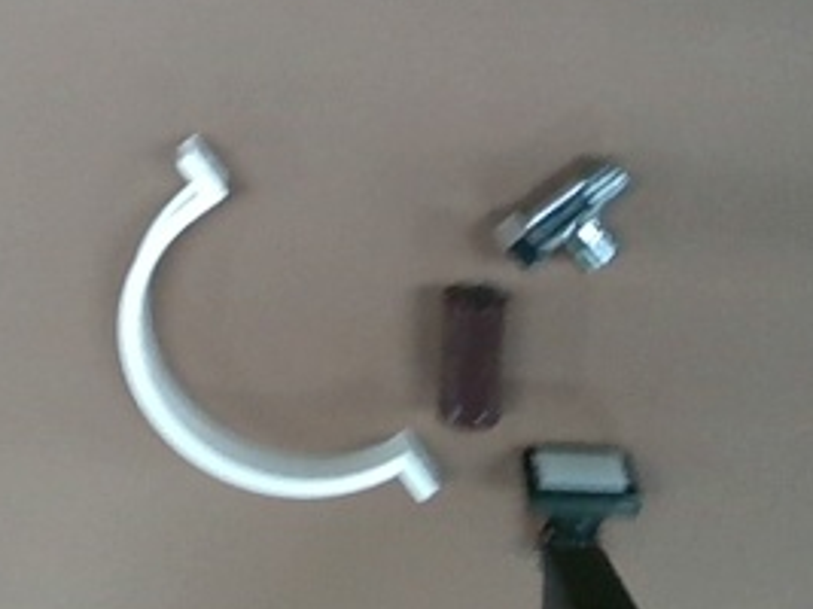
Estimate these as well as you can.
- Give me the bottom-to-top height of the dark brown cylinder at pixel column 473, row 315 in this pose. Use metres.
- About 0.024 metres.
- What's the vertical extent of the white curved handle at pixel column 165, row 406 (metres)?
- About 0.020 metres.
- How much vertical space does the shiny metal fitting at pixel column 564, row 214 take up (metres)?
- About 0.019 metres.
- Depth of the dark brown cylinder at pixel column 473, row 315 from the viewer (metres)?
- About 0.523 metres.
